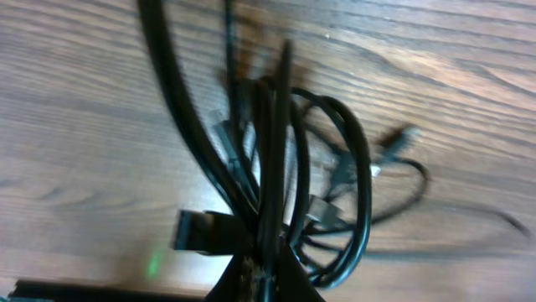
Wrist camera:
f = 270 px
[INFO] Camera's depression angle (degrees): 48
